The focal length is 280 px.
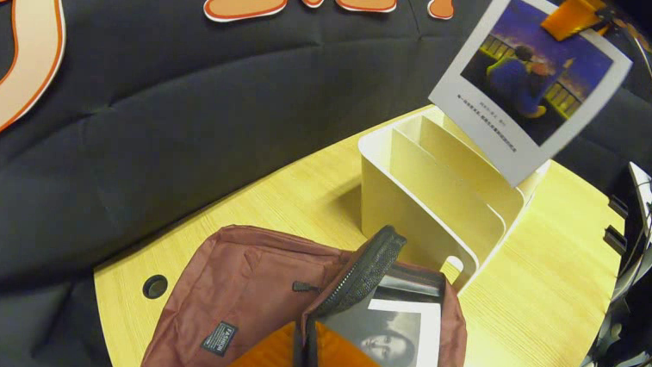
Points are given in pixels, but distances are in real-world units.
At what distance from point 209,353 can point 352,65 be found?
0.606 metres

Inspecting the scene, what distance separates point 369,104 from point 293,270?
493mm

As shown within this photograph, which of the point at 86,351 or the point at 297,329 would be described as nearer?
the point at 297,329

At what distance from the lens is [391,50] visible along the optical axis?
559mm

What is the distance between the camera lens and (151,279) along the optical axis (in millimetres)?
417

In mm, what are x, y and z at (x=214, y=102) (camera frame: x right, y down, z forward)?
(-162, -142, 374)

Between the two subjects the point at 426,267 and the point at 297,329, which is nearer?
the point at 297,329

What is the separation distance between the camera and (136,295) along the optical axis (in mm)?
387

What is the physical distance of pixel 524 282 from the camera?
0.365 metres

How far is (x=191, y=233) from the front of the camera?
0.505m

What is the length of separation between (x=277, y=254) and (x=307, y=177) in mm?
298

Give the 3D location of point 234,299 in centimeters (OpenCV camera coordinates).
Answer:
(-11.6, 16.8, 31.0)

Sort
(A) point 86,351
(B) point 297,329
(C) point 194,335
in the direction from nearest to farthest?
1. (B) point 297,329
2. (C) point 194,335
3. (A) point 86,351

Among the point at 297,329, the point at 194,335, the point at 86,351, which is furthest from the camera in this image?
the point at 86,351

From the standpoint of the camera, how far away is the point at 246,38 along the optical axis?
33.5 cm

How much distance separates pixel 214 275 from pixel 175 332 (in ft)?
0.345

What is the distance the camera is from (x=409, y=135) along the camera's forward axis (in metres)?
0.467

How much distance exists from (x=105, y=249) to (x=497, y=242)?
67.4 cm

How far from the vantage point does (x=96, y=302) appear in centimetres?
38.4

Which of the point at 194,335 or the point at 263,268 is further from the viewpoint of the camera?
the point at 263,268

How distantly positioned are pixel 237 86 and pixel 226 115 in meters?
0.057

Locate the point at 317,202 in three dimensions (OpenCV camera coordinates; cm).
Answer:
(-1.7, 4.5, 56.6)

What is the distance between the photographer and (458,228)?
0.394 meters
